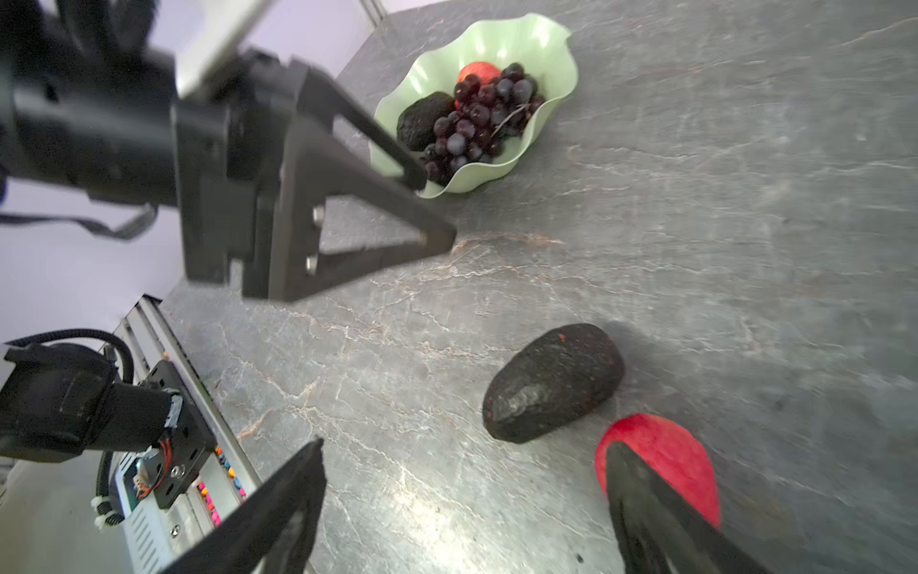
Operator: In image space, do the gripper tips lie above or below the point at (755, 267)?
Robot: below
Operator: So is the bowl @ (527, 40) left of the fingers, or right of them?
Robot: right
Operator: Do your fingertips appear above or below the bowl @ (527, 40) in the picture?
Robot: below
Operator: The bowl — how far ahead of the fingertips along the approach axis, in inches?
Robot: around 13.6 inches
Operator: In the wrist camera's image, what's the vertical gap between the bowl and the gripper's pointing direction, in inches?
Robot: 5.6 inches up
